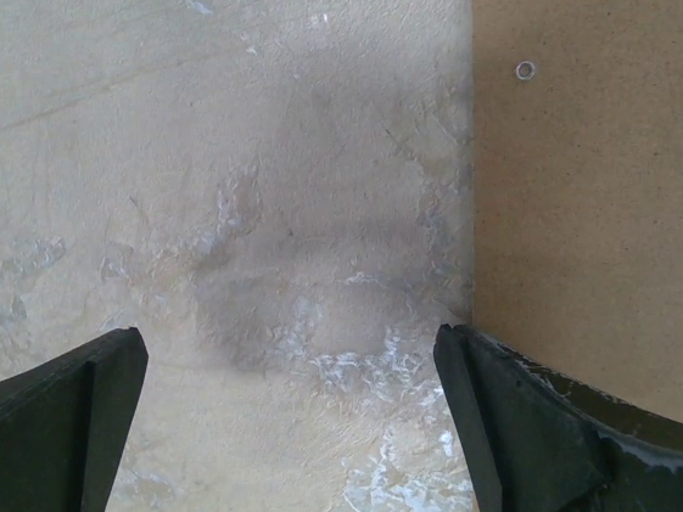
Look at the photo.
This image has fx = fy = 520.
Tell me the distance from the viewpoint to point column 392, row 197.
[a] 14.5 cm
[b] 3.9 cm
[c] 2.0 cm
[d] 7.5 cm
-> [a] 14.5 cm
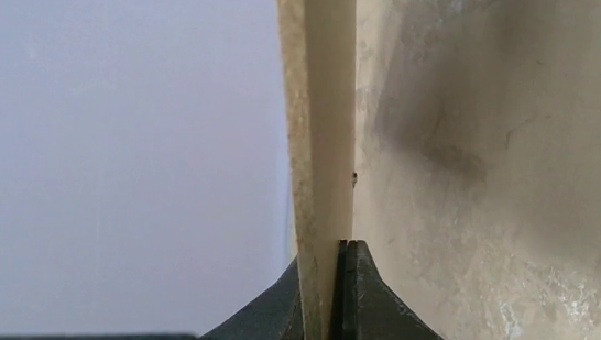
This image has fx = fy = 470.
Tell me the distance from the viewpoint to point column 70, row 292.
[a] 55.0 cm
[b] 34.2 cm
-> [a] 55.0 cm
